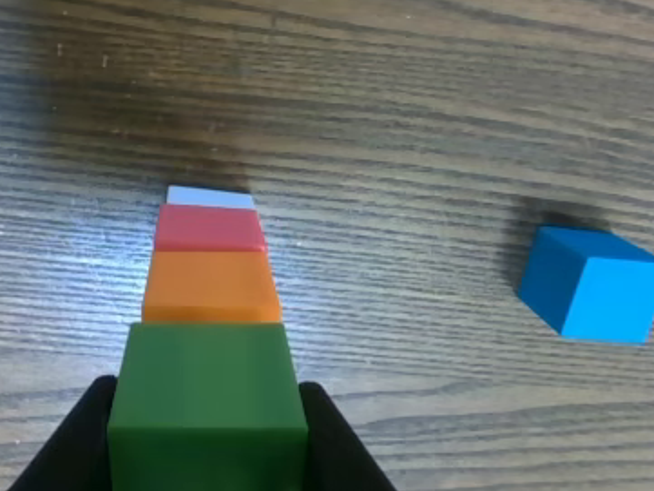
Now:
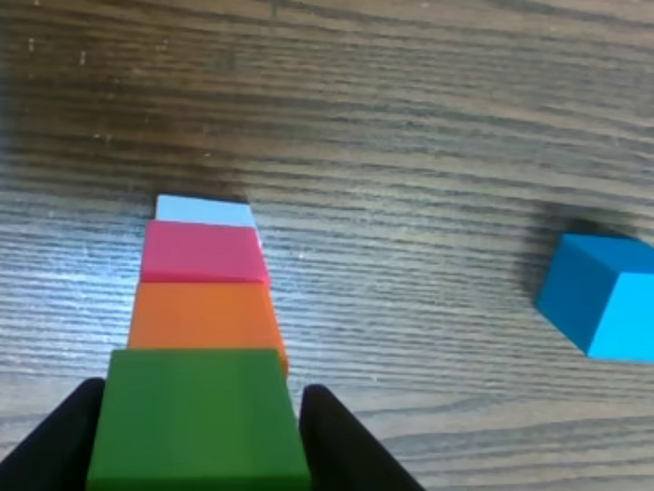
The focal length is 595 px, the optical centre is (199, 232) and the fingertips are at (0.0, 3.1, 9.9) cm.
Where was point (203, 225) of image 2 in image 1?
[210, 207]
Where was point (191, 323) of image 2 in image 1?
[196, 282]
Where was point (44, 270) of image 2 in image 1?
[65, 254]
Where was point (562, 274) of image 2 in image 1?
[540, 263]
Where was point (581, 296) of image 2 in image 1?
[555, 282]
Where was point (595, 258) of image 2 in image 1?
[567, 246]
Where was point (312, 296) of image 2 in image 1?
[309, 281]
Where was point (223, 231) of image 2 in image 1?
[228, 212]
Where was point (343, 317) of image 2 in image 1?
[338, 302]
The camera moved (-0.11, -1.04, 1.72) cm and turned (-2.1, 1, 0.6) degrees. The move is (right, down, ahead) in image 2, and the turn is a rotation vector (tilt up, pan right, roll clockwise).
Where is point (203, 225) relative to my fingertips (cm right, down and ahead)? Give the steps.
Match in image 1: (210, 207)
Lens distortion: small
Corrected for the turn = (210, 207) rotated by (2.1, -1, -0.6) degrees = (199, 185)
Disparity in y = 185 - 225 = -40 px
Pixels from centre = 185 - 232 = -47 px
Depth = (focal length * move down - pixels from centre * move ahead) / disparity = (595 * (-1.04) - (-47) * 1.72) / (-40) = (-618.8 - (-80.84)) / (-40) = -537.96 / (-40) = 13.4 cm
Right of the camera = (x - centre x) * depth / focal length = (203 - 199) * 13.4 / 595 = 0.1 cm
Down from the camera = (y - centre y) * depth / focal length = (225 - 232) * 13.4 / 595 = -0.2 cm
From the fingertips = (right, down, depth) - fingertips = (0.1, -0.2, 13.4) - (0.0, 3.1, 9.9) = (0.1, -3.3, 3.5) cm
Between the fingers? no
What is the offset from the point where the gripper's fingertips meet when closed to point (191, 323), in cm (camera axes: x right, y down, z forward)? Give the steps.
Match in image 1: (196, 282)
Lens distortion: small
Corrected for the turn = (196, 282) rotated by (2.1, -1, -0.6) degrees = (186, 260)
Disparity in y = 260 - 323 = -63 px
Pixels from centre = 260 - 232 = 28 px
Depth = (focal length * move down - pixels from centre * move ahead) / disparity = (595 * (-1.04) - 28 * 1.72) / (-63) = (-618.8 - 48.16) / (-63) = -666.96 / (-63) = 10.6 cm
Right of the camera = (x - centre x) * depth / focal length = (191 - 199) * 10.6 / 595 = -0.1 cm
Down from the camera = (y - centre y) * depth / focal length = (323 - 232) * 10.6 / 595 = 1.6 cm
From the fingertips = (right, down, depth) - fingertips = (-0.1, 1.6, 10.6) - (0.0, 3.1, 9.9) = (-0.1, -1.5, 0.7) cm
Between the fingers? maybe
